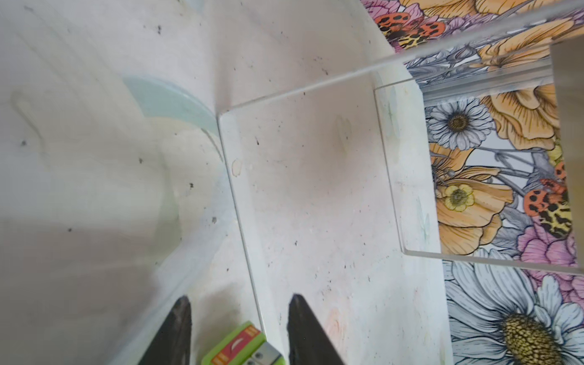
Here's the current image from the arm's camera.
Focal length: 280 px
How far does point (218, 132) sit from point (377, 303) (inches)? Reply in plain English.

A straight line from point (377, 303) to point (218, 132) would be 9.9 in long.

Please tell me the depth of point (312, 182) as seen from the camera. Use inches. Reply in plain English.

Point (312, 182) lies at roughly 8.3 in from the camera.

How far away from the viewer does point (567, 288) sit (inches)? Reply in plain English.

In camera coordinates, point (567, 288) has a depth of 26.7 in.

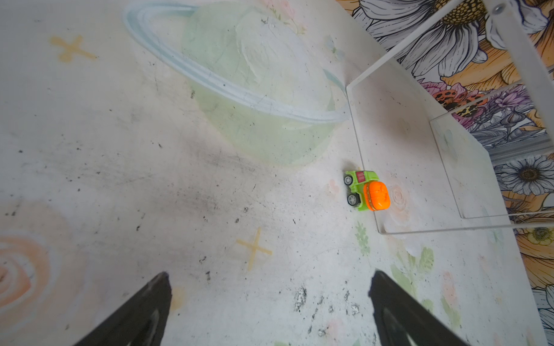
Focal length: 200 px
How far does point (217, 119) sit from point (509, 156) (inches)? Reply in plain English.

A straight line from point (509, 156) to point (217, 119) would be 37.9 in long.

Please tell me the depth of point (310, 78) as seen from the camera. Use inches. Reply in plain English.

Point (310, 78) lies at roughly 10.6 in from the camera.

How far away from the viewer does point (299, 89) sit (inches)? Reply in plain English.

In camera coordinates, point (299, 89) has a depth of 9.9 in.

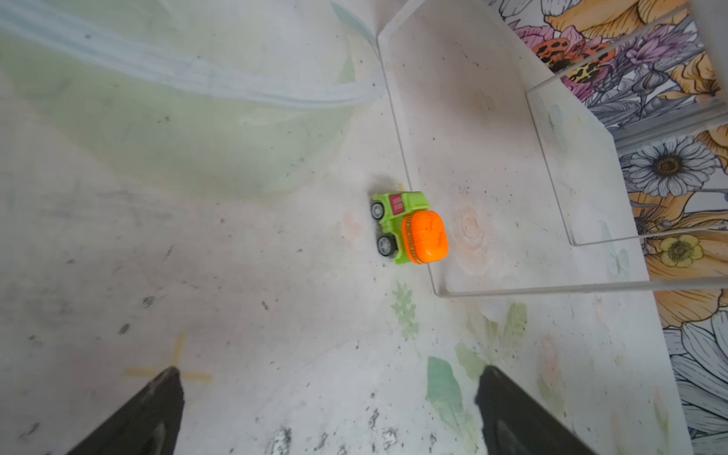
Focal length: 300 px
How far does point (349, 370) sit from point (344, 426) (inches)? Reply in plain English.

A straight line from point (344, 426) to point (349, 370) would be 1.0 in long.

Please tell me the depth of point (349, 370) as seen from the camera. Use inches. Reply in plain English.

Point (349, 370) lies at roughly 6.8 in from the camera.

How far away from the viewer does point (97, 110) sit (inches)? Reply in plain English.

In camera coordinates, point (97, 110) has a depth of 4.5 in.

